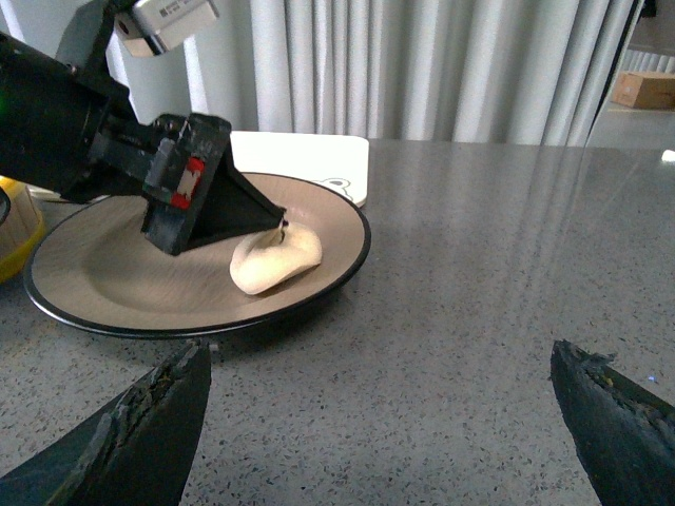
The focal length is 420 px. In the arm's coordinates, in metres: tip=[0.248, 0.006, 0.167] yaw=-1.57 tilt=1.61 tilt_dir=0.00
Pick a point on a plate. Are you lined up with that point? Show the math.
Plate: at (95, 274)
Spot straight below the gripper: below the picture
Offset right in the picture ~ -0.166 m
Offset up in the picture ~ 0.155 m
Picture right, in the arm's axes = (cos(yaw), sin(yaw)) = (cos(-1.57), sin(-1.57)) = (0.001, -1.000)
Picture up, in the arm's axes = (-sin(yaw), cos(yaw)) = (1.000, 0.001)
Move = offset right * picture right + offset up * picture up = -0.166 * (0.001, -1.000) + 0.155 * (1.000, 0.001) = (0.155, 0.166) m
New position = tip + move = (0.248, 0.006) + (0.155, 0.166) = (0.403, 0.172) m
Length of the move = sqrt(0.155**2 + 0.166**2) = 0.227 m
Lined up (within 0.02 m)? 0.227 >= 0.02, so no
